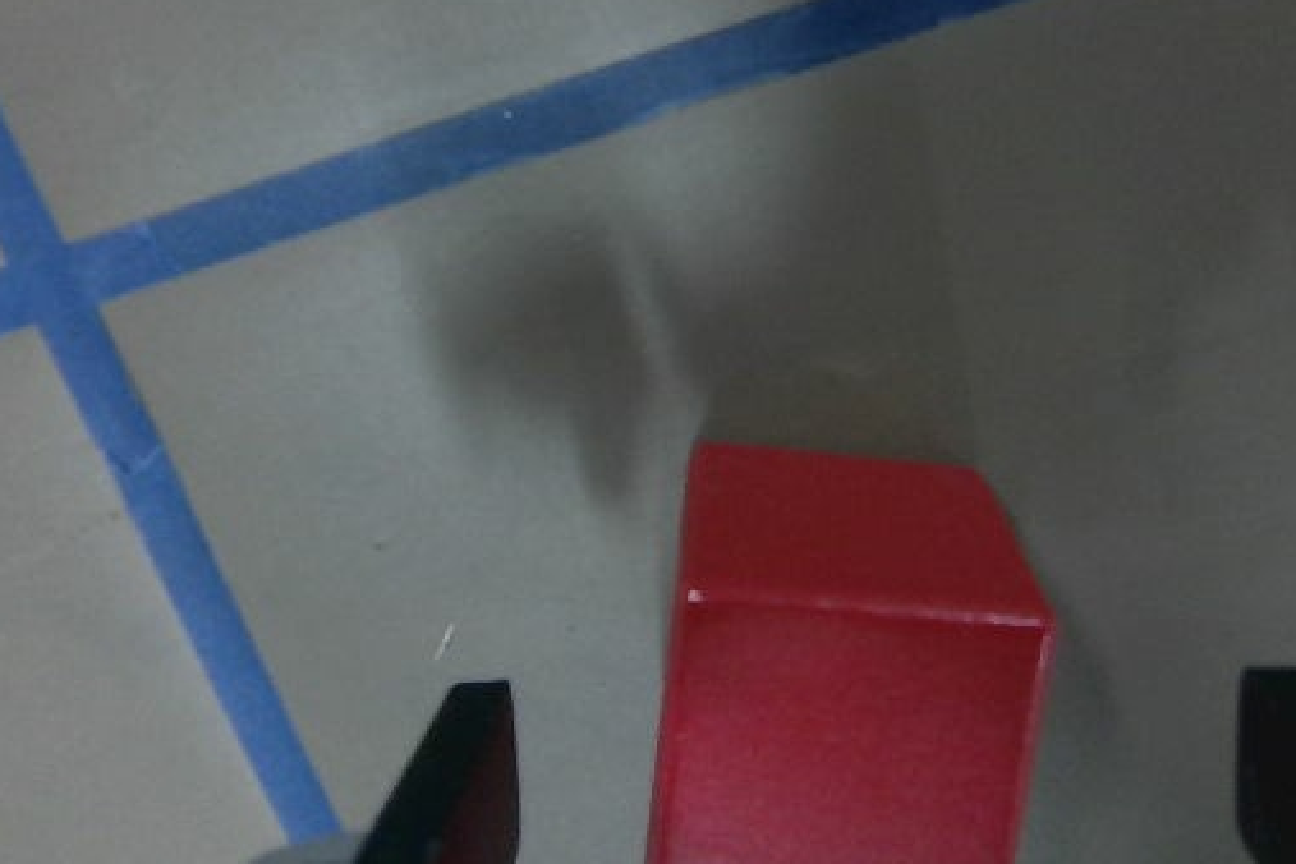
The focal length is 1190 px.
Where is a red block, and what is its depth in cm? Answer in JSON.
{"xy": [862, 622], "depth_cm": 15.1}
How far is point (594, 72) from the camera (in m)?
0.18
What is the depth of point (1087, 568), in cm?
20.4
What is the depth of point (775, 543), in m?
0.16
